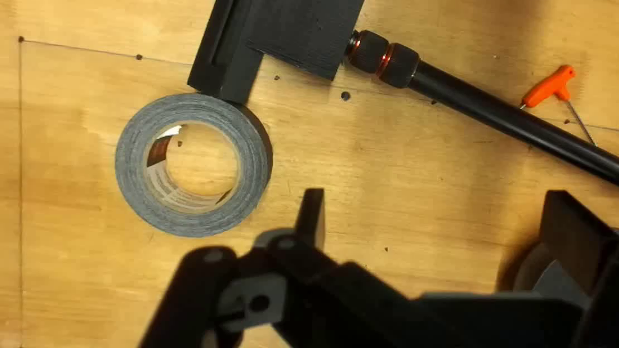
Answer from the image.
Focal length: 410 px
Checking: how far is the tape roll at (x=189, y=214) from the orange hex key at (x=554, y=86)? Report lengths in centimetres.
Answer:
approx. 36.9 cm
The tape roll width? Report lengths in centimetres.
Answer:
approx. 12.7 cm
In this picture, how far from the camera is the tape roll? Report lengths in centimetres.
Answer:
approx. 35.9 cm
